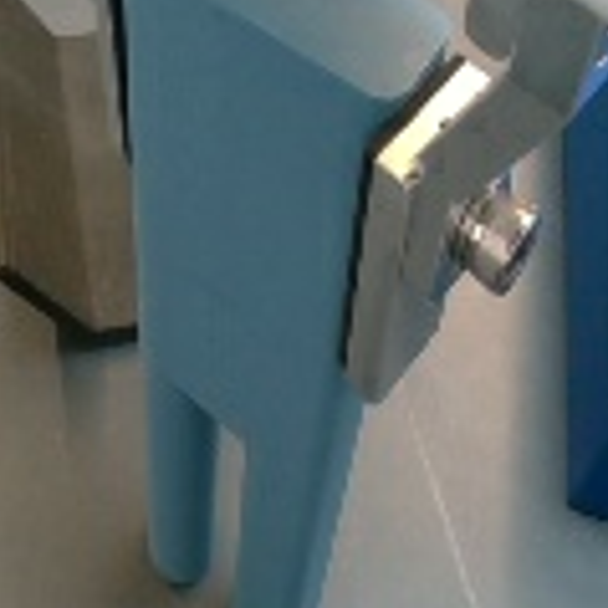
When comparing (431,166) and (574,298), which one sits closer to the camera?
(431,166)

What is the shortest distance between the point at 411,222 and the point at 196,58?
0.039m

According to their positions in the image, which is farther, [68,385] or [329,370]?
[68,385]

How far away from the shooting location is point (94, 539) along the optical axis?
0.232 metres

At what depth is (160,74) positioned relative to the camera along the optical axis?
0.130 metres

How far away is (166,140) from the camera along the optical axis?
0.137 meters

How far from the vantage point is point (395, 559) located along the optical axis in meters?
0.245

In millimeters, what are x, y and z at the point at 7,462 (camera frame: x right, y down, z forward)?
(-92, 37, 239)

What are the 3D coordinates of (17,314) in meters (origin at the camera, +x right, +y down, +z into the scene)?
(-0.098, 0.002, 0.267)

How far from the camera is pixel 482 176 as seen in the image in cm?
10.9

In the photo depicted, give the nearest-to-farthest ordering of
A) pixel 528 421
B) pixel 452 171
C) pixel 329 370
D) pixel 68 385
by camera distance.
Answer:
pixel 452 171 → pixel 329 370 → pixel 68 385 → pixel 528 421

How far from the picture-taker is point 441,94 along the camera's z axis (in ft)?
0.374

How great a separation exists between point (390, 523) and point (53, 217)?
0.135 metres

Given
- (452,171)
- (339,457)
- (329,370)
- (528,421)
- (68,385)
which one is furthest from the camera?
(528,421)

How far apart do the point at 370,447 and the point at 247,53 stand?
0.160m

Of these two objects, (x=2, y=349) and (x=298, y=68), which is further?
(x=2, y=349)

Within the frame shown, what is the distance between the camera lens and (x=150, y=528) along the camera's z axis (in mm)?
218

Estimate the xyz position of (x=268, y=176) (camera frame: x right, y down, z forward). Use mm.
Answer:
(-6, -15, 128)

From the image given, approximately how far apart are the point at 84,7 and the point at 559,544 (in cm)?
25.5

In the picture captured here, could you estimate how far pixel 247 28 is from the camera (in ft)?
0.381

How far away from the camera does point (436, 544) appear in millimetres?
249
